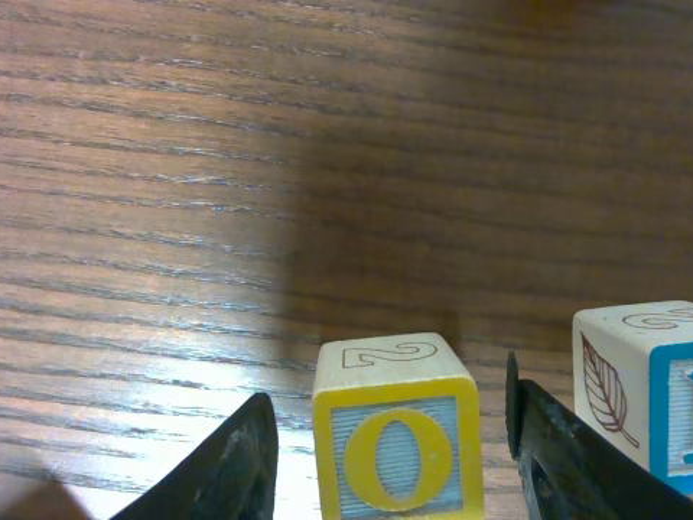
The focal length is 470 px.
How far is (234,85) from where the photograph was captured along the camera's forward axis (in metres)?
0.106

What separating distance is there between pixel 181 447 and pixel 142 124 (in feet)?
0.246

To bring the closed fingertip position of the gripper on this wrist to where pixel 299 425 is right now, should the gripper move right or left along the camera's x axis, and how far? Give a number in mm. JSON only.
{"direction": "left", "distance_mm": 18}

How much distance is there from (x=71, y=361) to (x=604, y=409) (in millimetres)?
120

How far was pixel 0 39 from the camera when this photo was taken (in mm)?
104

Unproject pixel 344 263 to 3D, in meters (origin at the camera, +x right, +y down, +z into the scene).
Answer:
(0.000, 0.001, 0.110)

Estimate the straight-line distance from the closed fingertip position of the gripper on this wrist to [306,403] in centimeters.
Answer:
2.5

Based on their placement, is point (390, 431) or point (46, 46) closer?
point (390, 431)

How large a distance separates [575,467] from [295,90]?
0.091 meters

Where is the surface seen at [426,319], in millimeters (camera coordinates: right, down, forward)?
(19, 14, 111)

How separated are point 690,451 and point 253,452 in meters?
0.080

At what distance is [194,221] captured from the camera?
0.356ft

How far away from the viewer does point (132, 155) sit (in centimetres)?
10.7

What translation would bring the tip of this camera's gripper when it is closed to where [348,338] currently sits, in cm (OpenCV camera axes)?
(-0.6, -1.6, 1.7)

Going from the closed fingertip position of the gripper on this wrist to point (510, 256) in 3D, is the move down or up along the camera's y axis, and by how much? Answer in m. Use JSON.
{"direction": "up", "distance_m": 0.035}

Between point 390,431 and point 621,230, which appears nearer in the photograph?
point 390,431

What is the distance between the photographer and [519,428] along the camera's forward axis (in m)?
0.086

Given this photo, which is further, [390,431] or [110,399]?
[110,399]

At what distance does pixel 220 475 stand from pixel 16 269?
76mm

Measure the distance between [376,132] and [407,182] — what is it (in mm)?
14

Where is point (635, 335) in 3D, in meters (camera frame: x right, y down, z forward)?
(0.057, 0.015, 0.088)

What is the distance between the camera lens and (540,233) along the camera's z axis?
10.9 cm

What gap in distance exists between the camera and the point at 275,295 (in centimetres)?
11.1

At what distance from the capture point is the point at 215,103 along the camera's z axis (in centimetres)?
10.6

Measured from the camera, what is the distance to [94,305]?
0.362 ft
